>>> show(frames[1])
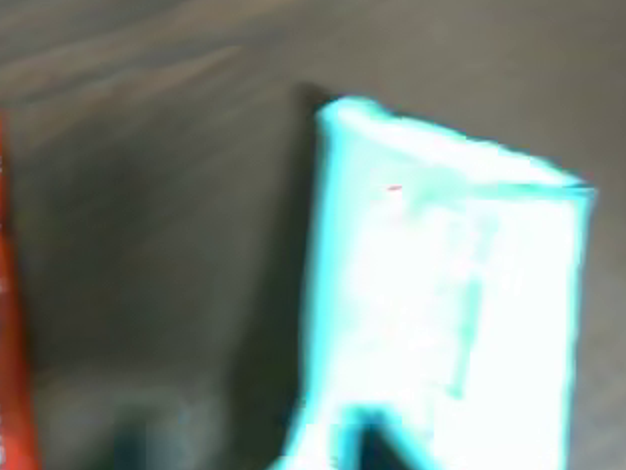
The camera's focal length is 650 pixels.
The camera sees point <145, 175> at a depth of 18.9 cm.
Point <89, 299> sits 18.0 cm from the camera.
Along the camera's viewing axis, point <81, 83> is 19.2 cm out.
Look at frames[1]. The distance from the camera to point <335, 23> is 21.0 cm.
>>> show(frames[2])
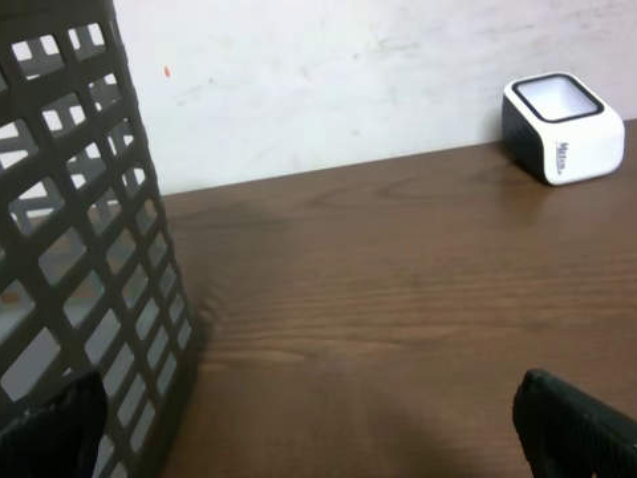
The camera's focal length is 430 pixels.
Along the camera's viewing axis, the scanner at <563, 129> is 42.9 cm out.
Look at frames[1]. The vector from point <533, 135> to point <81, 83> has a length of 14.3 cm.
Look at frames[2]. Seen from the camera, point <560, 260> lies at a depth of 36.2 cm.
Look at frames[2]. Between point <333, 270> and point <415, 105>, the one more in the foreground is point <333, 270>.
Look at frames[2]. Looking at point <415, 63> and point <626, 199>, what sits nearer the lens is point <626, 199>.
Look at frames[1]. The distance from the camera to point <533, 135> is 21.3 cm.
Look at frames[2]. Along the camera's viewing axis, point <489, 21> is 52.4 cm out.
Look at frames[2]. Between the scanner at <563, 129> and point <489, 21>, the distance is 18.5 cm.
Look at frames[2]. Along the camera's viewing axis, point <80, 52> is 19.5 cm out.
